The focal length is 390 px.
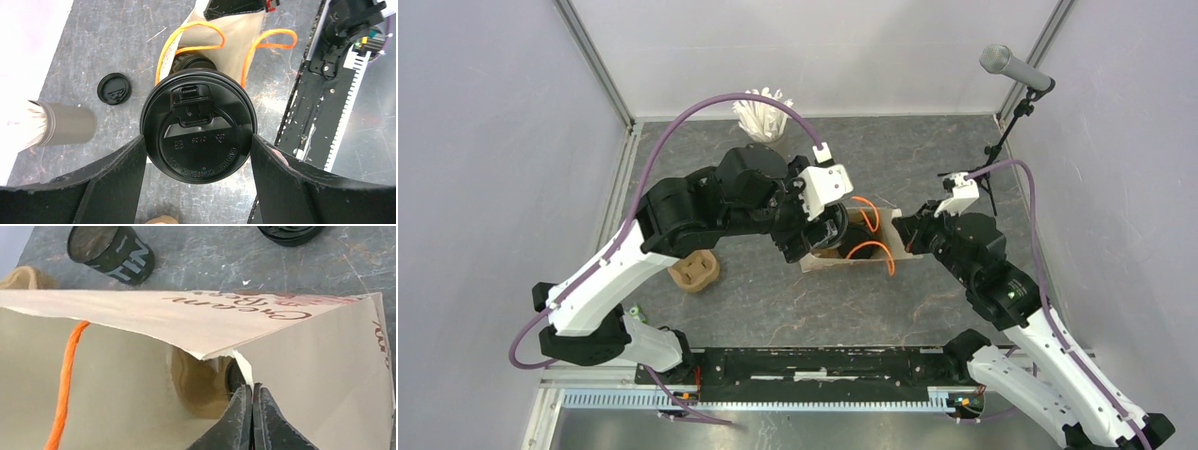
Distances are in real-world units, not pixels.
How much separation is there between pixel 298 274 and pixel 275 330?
30.5 centimetres

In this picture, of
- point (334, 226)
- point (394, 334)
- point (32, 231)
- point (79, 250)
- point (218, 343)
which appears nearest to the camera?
point (218, 343)

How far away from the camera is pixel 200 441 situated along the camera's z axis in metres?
0.09

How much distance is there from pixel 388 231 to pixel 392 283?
0.07 m

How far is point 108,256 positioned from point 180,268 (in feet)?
0.32

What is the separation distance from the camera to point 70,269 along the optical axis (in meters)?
0.69

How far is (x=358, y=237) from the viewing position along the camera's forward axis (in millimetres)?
425

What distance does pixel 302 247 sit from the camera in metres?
0.46

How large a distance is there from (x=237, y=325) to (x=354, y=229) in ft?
1.06

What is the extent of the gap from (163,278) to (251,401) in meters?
0.46

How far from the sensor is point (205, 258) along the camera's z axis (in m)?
0.54

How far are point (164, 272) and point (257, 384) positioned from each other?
0.45m

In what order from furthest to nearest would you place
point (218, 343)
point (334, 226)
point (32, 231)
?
1. point (32, 231)
2. point (334, 226)
3. point (218, 343)

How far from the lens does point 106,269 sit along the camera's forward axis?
53.8cm

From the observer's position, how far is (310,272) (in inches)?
17.49

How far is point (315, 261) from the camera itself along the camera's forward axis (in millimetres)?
446

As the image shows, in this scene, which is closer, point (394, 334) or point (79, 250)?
point (394, 334)

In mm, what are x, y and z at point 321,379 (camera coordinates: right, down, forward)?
(63, 21, 196)

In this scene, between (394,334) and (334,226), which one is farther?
(334,226)

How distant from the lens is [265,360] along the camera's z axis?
0.15 m

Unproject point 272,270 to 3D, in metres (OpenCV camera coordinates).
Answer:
(0.092, -0.082, 0.474)

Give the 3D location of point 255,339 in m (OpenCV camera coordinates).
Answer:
(0.022, 0.001, 0.151)
